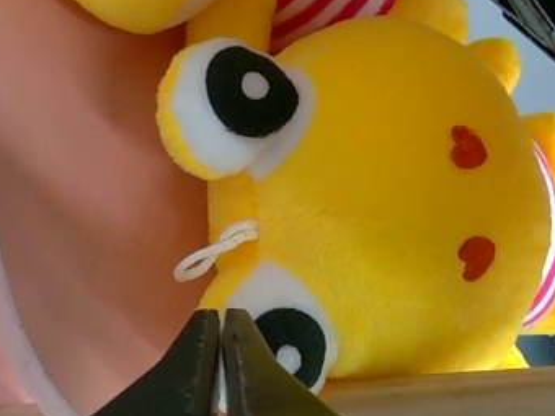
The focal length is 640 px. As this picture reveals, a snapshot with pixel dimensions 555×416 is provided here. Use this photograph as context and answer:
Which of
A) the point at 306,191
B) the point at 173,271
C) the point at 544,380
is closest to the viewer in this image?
the point at 544,380

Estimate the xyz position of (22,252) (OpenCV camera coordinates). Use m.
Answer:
(-0.064, 0.011, 0.155)

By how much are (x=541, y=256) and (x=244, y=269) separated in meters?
0.08

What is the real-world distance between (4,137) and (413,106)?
0.352 ft

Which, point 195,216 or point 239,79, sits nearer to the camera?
point 239,79

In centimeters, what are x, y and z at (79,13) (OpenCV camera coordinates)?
(-5.9, -5.8, 18.8)

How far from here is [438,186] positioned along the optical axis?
0.17 m

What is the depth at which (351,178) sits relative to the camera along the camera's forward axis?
0.17 meters

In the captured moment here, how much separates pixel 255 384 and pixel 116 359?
0.275ft

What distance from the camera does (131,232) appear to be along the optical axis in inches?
7.18

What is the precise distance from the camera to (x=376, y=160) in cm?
16.9

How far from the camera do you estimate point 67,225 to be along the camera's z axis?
0.547 feet

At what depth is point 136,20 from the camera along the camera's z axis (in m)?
0.19

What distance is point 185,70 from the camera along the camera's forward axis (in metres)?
0.16

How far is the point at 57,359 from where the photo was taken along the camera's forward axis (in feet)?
0.51

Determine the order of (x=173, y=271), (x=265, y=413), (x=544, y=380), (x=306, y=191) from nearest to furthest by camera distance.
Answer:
1. (x=265, y=413)
2. (x=544, y=380)
3. (x=306, y=191)
4. (x=173, y=271)

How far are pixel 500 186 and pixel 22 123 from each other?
5.02 inches

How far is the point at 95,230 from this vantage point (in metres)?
0.17

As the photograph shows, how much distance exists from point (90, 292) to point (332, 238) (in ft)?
0.21

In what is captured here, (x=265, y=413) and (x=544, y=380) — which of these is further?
(x=544, y=380)

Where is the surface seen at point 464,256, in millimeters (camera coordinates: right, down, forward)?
(48, 13, 170)

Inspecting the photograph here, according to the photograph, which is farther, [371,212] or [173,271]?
[173,271]
